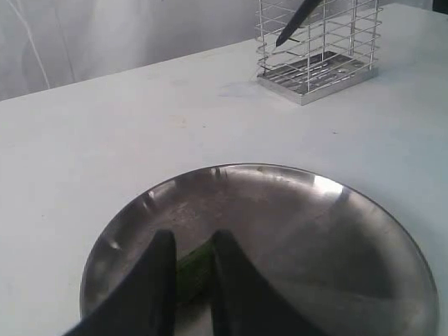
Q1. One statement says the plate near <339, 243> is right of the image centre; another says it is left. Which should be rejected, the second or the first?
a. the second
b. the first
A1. a.

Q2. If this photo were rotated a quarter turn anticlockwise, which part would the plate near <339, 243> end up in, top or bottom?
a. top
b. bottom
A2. a.

